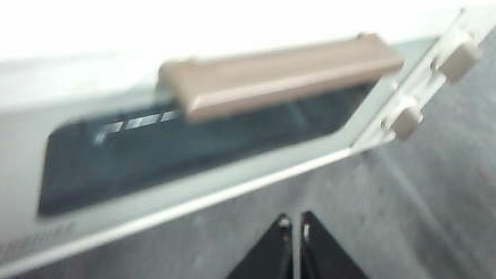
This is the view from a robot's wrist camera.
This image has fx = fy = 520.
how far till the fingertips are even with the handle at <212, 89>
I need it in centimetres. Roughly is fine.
9 cm
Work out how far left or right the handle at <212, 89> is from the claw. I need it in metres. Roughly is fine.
Left: 0.04 m
